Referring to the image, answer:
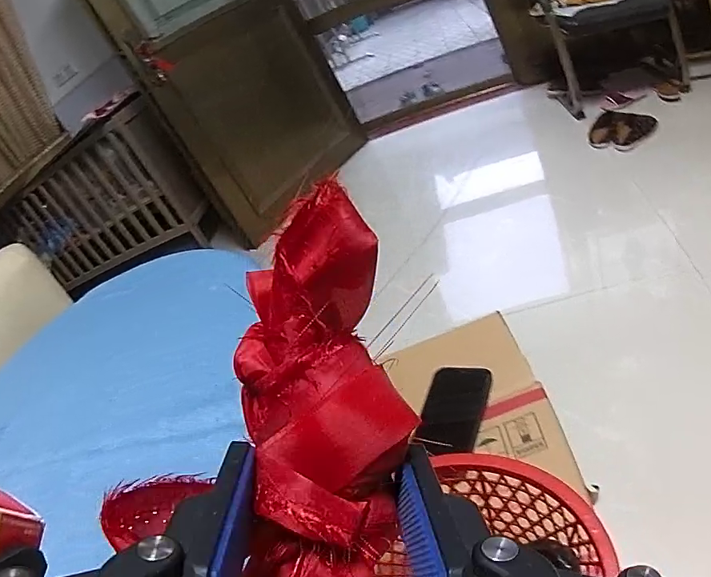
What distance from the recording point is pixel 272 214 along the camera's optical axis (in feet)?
7.256

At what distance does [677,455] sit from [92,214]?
2534mm

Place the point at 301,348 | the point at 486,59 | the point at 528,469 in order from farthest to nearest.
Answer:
the point at 486,59 > the point at 528,469 > the point at 301,348

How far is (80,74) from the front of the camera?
2.378 meters

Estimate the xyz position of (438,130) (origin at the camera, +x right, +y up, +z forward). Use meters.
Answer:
(0.416, 0.789, 2.340)

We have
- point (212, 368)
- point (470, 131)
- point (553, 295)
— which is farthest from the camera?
point (470, 131)

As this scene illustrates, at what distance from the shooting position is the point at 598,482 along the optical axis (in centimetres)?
79.5

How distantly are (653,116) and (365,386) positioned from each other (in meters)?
2.048

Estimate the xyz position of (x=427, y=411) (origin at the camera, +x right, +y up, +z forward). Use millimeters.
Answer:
(83, -138, 539)

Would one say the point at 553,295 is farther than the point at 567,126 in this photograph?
No

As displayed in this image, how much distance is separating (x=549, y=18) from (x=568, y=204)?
0.773m

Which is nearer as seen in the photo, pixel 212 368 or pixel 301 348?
pixel 301 348

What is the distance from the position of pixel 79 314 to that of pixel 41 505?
0.461m

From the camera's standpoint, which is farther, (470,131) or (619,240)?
(470,131)

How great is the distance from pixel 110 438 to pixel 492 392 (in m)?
0.422

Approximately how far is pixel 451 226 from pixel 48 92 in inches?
100.26

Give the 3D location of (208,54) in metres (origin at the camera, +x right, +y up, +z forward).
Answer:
(-0.598, 0.995, 1.842)

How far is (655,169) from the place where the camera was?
138.5 centimetres

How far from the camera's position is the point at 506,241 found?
1.464 meters

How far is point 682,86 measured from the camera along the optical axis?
164.8 centimetres

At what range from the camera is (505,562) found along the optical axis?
0.068 m

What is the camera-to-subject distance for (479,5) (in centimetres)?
241.4

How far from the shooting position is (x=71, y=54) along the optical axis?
2.288 metres
